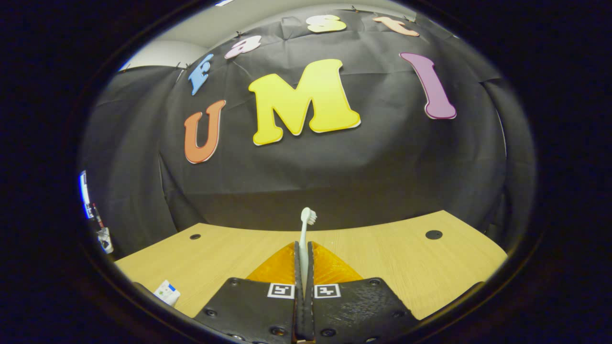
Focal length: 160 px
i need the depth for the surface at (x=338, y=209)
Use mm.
Approx. 462 mm.
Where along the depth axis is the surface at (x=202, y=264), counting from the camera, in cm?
Approx. 29.1 cm.
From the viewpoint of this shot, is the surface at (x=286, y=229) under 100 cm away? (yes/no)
Yes.
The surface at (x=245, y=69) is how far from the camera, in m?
Approx. 0.484 m.
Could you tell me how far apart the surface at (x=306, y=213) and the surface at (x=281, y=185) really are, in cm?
Approx. 30.6 cm.
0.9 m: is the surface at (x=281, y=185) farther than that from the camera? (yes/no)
No.
